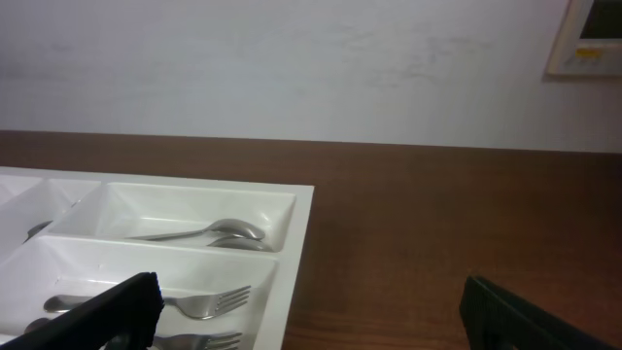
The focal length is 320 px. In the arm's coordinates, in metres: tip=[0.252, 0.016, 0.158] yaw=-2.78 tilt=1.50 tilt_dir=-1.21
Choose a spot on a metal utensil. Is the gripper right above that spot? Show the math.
Metal utensil: at (199, 306)
Spot straight below the gripper: below the picture
Gap right in the picture ~ -0.101 m
Gap up in the picture ~ 0.124 m
Picture right, in the arm's axes = (cos(yaw), sin(yaw)) = (cos(-2.78), sin(-2.78)) = (-0.935, -0.354)
Picture up, in the arm's axes = (-sin(yaw), cos(yaw)) = (0.354, -0.935)
Move = gap right * picture right + gap up * picture up = -0.101 * (-0.935, -0.354) + 0.124 * (0.354, -0.935) = (0.138, -0.080) m
Goal = tip + move = (0.252, 0.016) + (0.138, -0.080) = (0.390, -0.064) m
Length of the move = sqrt(0.138**2 + (-0.080)**2) = 0.160 m
Lined up (within 0.02 m)? 0.160 >= 0.02, so no
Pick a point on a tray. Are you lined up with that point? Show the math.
Tray: at (104, 208)
Spot straight below the gripper: below the picture
Gap right in the picture ~ -0.254 m
Gap up in the picture ~ 0.247 m
Picture right, in the arm's axes = (cos(yaw), sin(yaw)) = (cos(-2.78), sin(-2.78)) = (-0.935, -0.354)
Picture up, in the arm's axes = (-sin(yaw), cos(yaw)) = (0.354, -0.935)
Move = gap right * picture right + gap up * picture up = -0.254 * (-0.935, -0.354) + 0.247 * (0.354, -0.935) = (0.325, -0.141) m
Goal = tip + move = (0.252, 0.016) + (0.325, -0.141) = (0.577, -0.125) m
Length of the move = sqrt(0.325**2 + (-0.141)**2) = 0.354 m
Lined up (within 0.02 m)? 0.354 >= 0.02, so no
